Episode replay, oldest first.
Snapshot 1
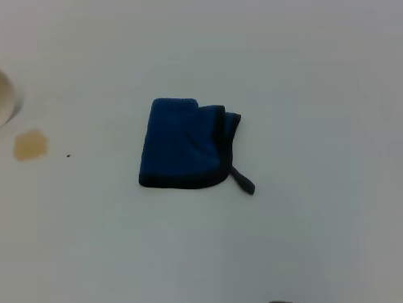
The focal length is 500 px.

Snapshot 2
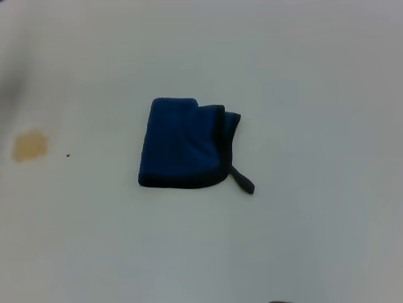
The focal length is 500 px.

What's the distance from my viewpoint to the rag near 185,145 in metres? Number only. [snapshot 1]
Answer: 0.577
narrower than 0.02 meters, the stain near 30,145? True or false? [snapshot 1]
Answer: False.
